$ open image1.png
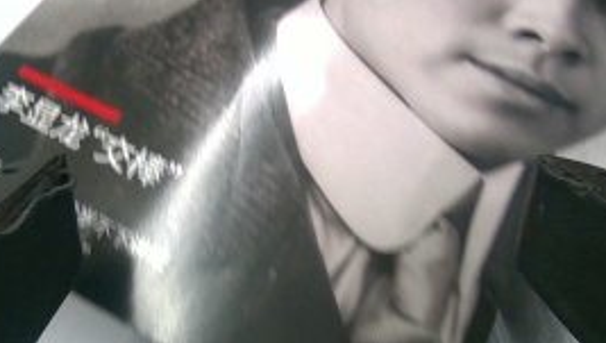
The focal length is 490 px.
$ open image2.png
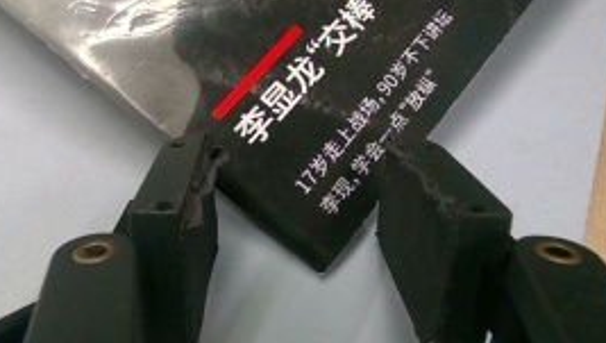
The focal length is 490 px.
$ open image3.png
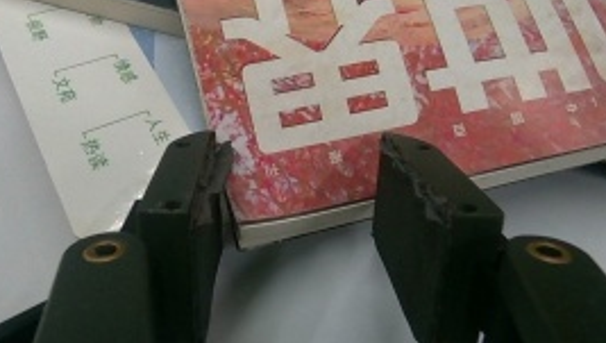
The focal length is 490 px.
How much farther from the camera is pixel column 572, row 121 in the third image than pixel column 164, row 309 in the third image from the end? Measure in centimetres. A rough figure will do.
2
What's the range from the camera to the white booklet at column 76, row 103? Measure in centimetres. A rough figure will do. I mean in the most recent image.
11
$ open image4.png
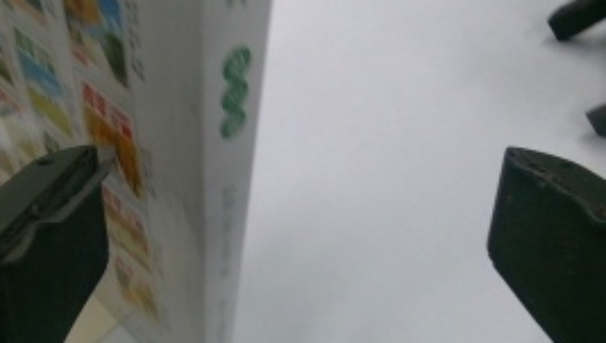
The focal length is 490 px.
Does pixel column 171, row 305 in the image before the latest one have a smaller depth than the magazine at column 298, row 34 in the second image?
Yes.
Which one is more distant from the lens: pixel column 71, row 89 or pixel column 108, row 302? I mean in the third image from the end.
pixel column 71, row 89
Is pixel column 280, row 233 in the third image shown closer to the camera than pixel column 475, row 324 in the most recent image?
Yes.
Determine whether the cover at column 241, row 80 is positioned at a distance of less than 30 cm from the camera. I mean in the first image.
Yes.
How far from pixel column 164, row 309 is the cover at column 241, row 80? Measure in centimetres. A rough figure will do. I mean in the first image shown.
6
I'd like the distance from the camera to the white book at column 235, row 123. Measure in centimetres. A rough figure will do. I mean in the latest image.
9
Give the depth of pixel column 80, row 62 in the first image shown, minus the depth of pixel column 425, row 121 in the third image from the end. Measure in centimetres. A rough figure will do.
2
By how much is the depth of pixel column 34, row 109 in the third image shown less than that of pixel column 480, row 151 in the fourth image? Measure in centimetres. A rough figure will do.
19
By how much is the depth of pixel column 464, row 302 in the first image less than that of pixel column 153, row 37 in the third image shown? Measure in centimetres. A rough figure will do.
3
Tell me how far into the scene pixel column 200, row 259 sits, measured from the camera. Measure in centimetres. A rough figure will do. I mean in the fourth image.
13
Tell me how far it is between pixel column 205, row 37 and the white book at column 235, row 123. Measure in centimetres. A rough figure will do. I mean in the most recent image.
2
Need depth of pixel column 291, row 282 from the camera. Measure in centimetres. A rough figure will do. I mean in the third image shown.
12
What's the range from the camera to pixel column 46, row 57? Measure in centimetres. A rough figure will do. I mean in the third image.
12
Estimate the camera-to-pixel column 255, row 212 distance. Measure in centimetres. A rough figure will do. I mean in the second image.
10
